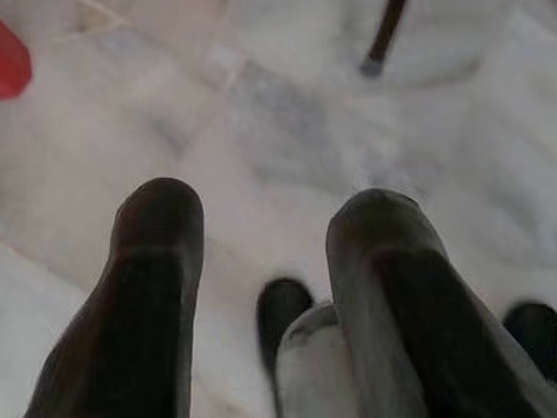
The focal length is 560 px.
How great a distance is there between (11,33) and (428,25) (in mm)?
497

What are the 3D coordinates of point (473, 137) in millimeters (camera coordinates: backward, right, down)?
(-679, 230, -86)

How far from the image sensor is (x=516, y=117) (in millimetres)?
685

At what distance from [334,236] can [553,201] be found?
2.153ft

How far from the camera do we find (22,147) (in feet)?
2.09

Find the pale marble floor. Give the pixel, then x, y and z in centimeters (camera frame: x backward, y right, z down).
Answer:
(59, 168), at (-63.8, -26.2, -4.8)

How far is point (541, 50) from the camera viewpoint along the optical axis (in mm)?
695

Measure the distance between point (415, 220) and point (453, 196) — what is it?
1.994ft

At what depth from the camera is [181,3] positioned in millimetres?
666

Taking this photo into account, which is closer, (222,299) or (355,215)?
(355,215)

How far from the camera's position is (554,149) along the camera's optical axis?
2.248ft

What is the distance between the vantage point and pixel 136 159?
646mm

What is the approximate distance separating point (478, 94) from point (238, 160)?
30.0 cm

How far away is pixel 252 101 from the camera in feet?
2.17

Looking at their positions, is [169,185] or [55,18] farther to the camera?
[55,18]

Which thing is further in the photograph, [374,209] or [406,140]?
[406,140]

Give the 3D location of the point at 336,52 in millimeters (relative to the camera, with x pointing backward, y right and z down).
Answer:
(-674, 69, -191)

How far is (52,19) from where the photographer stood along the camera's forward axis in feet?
2.14
